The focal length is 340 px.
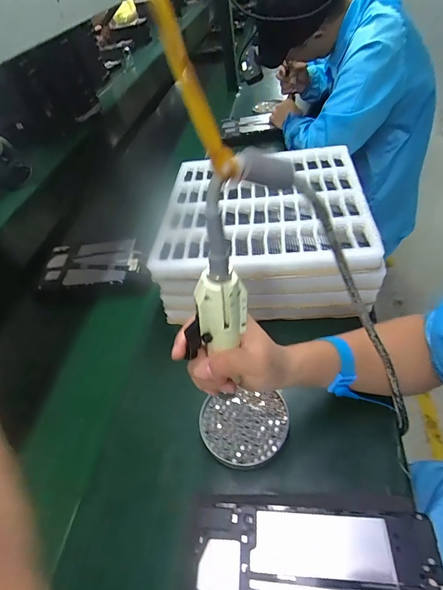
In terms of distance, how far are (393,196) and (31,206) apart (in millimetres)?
1249

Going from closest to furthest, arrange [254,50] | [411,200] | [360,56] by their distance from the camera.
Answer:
[360,56] < [254,50] < [411,200]

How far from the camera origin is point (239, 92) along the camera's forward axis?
125.2 cm

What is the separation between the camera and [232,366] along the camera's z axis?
30.6 centimetres

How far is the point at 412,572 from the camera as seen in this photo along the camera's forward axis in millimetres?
316

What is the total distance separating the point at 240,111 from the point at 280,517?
1.358 metres

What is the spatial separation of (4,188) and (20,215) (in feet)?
0.400

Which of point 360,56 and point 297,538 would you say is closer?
point 297,538

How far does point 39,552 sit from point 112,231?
148.3 centimetres

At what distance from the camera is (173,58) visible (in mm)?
165

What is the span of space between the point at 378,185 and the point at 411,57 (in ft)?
1.091

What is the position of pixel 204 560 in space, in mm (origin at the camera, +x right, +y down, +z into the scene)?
(-18, 279, 355)

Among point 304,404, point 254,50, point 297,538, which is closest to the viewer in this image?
point 297,538

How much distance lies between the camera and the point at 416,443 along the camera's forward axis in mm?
1077

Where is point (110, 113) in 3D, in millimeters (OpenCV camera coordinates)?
(-453, -739, 1378)

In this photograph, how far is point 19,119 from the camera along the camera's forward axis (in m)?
1.160

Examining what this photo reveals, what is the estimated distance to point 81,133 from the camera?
1.327 m

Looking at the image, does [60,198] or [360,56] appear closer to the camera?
[360,56]

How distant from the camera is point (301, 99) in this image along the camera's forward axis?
1043 millimetres

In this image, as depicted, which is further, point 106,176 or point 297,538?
point 106,176

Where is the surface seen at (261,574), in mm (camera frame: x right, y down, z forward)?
(40, 275, 333)

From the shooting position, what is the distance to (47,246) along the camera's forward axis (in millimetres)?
1294

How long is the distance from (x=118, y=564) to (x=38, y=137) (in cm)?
131.9
